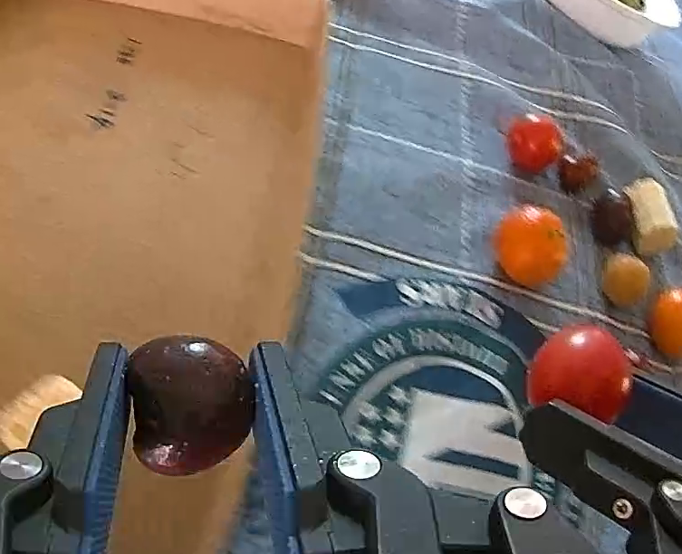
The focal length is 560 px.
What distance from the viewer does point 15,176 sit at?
20.9 cm

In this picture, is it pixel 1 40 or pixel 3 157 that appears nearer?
pixel 3 157

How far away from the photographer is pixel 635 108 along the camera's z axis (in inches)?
14.43

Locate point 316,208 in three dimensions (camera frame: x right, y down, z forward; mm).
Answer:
(-11, -31, 250)

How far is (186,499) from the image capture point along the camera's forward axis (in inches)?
6.82

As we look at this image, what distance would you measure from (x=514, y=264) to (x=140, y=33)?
9.09 inches

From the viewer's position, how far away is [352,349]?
0.725ft

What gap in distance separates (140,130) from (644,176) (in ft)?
0.98

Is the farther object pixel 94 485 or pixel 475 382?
pixel 475 382

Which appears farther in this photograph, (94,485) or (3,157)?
(3,157)

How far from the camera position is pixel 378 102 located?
29.7cm

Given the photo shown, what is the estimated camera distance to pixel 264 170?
249mm

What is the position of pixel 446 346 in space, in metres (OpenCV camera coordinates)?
(0.046, 0.029, 0.233)

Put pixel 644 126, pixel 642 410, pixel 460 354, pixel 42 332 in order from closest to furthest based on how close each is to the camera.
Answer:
1. pixel 642 410
2. pixel 42 332
3. pixel 460 354
4. pixel 644 126

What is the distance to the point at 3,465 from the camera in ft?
0.23

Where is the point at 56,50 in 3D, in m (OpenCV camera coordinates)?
(-0.148, -0.122, 0.252)

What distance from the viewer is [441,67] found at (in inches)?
12.82

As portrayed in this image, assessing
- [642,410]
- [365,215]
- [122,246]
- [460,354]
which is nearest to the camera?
[642,410]

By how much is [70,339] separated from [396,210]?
0.509ft

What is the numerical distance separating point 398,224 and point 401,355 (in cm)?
6.4

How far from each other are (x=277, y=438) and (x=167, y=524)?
0.10 metres

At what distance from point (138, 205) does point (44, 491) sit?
0.17 meters

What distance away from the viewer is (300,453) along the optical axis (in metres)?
0.09
